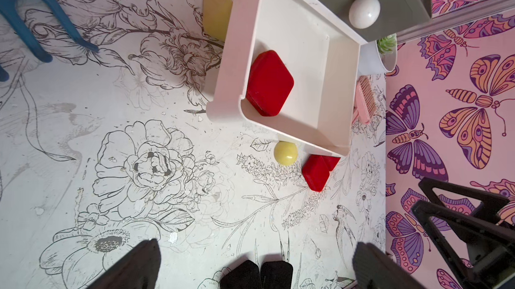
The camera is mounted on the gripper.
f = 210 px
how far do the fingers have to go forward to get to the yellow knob 148 mm.
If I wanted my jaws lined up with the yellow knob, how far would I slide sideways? Right: 32 mm.
